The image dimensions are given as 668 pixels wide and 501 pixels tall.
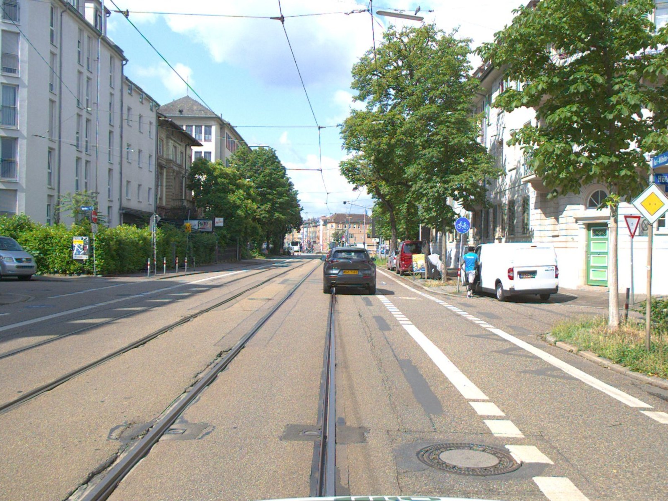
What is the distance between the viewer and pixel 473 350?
10220 mm

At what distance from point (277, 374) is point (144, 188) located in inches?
2142

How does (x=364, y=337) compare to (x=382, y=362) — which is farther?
(x=364, y=337)

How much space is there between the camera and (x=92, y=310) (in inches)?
640

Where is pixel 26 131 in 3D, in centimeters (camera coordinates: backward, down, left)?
(-3709, -617, 1669)

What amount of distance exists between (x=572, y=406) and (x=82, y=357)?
21.1ft

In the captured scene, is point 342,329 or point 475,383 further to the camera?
point 342,329

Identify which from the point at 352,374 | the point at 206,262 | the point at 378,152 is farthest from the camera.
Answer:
the point at 206,262

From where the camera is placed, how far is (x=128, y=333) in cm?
1186

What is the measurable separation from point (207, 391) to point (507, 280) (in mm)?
16557

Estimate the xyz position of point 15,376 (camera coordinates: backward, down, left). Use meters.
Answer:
(-7.94, 1.39, 3.70)

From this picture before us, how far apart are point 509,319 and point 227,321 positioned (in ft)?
21.0

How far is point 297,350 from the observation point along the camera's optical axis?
995 cm

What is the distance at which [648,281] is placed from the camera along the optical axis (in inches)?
938

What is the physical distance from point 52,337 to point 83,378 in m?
3.99

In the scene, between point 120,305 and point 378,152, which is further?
point 378,152

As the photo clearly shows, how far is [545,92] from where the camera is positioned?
474 inches

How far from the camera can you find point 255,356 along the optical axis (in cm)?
947

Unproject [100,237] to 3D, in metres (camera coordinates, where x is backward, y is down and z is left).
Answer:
(-32.24, -0.59, 11.06)

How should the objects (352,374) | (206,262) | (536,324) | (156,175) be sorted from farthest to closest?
1. (156,175)
2. (206,262)
3. (536,324)
4. (352,374)

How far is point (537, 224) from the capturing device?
29.6 metres

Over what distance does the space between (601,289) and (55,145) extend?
31958 millimetres

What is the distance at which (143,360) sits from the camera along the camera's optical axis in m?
9.07
